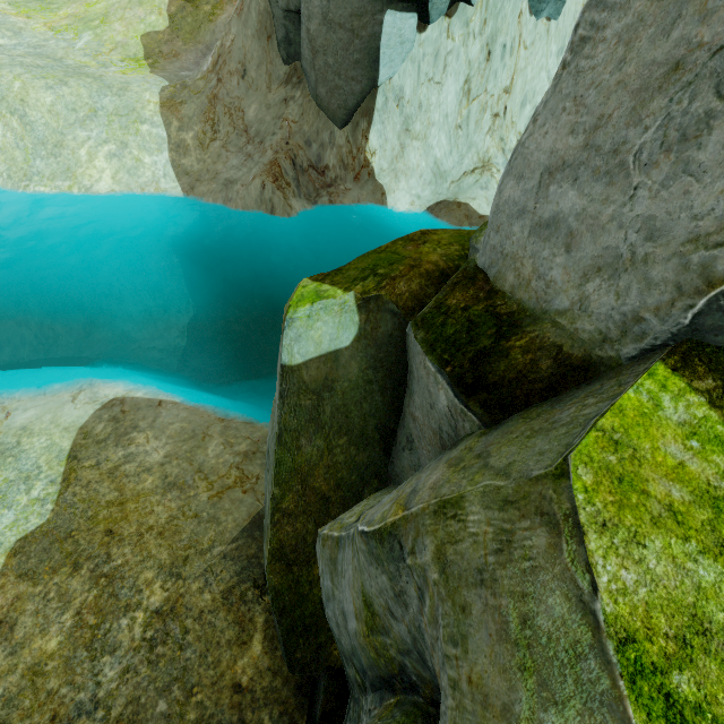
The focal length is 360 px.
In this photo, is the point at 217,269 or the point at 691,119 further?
the point at 217,269

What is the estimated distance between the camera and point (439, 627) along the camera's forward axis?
7.44 feet

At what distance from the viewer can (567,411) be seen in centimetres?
267

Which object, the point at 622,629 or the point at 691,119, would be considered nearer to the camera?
the point at 622,629

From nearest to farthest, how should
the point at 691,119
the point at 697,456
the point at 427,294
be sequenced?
the point at 697,456 → the point at 691,119 → the point at 427,294

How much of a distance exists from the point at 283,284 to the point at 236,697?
1656 centimetres

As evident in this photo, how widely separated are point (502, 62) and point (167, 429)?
69.5ft

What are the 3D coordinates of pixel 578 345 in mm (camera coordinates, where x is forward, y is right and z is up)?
(3189, 1909, 145)

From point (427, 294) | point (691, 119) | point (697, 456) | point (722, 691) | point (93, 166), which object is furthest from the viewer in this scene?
point (93, 166)

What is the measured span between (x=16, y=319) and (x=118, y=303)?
531 cm

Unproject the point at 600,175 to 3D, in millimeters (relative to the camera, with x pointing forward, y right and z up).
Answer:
(3184, 2094, 1637)

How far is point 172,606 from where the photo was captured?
7164 mm

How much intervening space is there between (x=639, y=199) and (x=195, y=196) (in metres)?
20.5

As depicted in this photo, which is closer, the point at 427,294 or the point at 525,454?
the point at 525,454

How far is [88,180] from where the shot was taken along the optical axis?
1838 centimetres

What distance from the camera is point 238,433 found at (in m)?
9.85

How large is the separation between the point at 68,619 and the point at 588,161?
10.9 meters

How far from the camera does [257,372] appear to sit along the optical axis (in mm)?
17734

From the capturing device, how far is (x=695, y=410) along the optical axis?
220 centimetres

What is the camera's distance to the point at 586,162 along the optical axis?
334 cm

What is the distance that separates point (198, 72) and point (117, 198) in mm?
8622

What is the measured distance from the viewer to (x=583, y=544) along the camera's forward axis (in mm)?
1795

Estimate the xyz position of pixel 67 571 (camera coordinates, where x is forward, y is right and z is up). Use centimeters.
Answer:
(743, -605, -431)
